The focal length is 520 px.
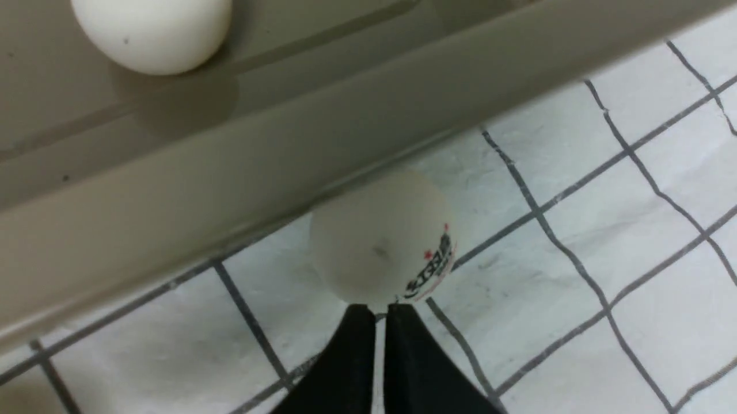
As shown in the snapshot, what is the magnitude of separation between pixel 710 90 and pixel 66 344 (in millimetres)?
238

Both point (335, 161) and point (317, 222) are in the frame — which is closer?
point (335, 161)

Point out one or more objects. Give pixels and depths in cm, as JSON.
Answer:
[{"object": "printed ball", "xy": [383, 238], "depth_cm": 14.7}]

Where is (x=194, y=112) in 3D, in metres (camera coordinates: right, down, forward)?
(-0.052, -0.030, 0.154)

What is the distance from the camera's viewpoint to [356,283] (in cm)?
14.7

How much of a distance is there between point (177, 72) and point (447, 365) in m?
0.114

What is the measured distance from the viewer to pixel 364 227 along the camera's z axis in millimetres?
148

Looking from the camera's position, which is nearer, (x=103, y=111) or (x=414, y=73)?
(x=414, y=73)

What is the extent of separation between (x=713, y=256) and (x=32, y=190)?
215mm

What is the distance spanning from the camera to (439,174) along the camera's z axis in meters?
0.168

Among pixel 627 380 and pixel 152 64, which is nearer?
pixel 152 64

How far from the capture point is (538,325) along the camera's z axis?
0.529 feet

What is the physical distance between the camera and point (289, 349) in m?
0.144

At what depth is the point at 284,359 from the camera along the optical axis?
0.470ft

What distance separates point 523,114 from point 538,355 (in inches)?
3.20

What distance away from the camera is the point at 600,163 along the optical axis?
0.602 feet

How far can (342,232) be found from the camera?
0.149 m

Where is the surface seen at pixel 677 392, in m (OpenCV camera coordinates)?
(0.098, 0.057, 0.167)
